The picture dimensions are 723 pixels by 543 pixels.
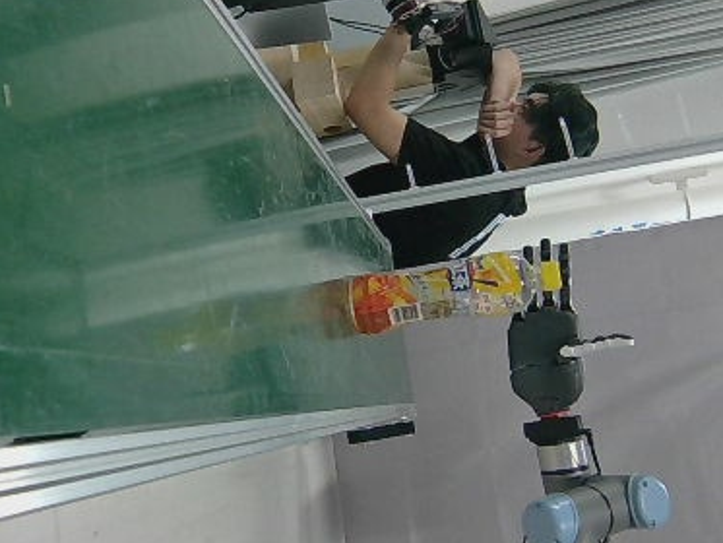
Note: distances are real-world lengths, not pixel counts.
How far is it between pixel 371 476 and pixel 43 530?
3.867ft

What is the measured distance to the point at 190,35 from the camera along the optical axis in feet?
1.507

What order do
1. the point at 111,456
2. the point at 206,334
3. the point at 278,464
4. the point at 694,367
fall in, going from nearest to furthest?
the point at 111,456 → the point at 206,334 → the point at 278,464 → the point at 694,367

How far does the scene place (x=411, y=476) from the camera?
5.765ft

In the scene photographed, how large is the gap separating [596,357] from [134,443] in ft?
5.042

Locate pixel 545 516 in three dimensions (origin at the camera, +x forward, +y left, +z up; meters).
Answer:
(1.235, -0.247, -0.330)

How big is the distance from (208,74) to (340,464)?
54.86 inches

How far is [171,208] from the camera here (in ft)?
1.261

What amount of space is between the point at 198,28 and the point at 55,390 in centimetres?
28.0

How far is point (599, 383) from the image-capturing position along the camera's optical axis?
1.740 m

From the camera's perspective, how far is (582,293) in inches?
69.52

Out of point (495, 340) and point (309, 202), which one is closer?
point (309, 202)

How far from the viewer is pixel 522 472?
1724 mm

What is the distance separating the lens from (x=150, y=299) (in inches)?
13.37

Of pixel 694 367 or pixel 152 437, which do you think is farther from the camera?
pixel 694 367

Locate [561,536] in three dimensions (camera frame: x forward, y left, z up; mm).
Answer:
(1223, -264, -352)

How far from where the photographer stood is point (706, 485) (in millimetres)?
1685

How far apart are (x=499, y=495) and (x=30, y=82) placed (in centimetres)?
158.3

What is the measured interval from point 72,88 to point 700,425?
1613 millimetres

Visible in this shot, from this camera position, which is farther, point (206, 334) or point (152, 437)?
point (206, 334)

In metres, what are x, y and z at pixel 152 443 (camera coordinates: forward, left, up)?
(0.323, 0.076, -0.063)

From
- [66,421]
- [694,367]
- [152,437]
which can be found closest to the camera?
[66,421]

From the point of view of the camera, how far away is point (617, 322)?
1744 mm
